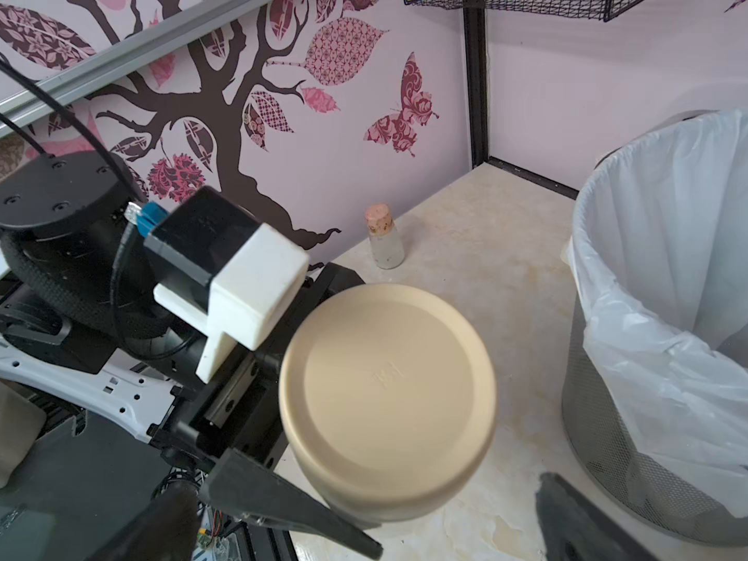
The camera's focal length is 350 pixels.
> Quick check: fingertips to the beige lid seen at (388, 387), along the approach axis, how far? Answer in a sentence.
Along the gripper's pointing direction, the beige lid seen at (388, 387) lies ahead of the fingertips by 39 mm.
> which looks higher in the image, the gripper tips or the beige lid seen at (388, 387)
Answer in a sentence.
The beige lid seen at (388, 387) is higher in the image.
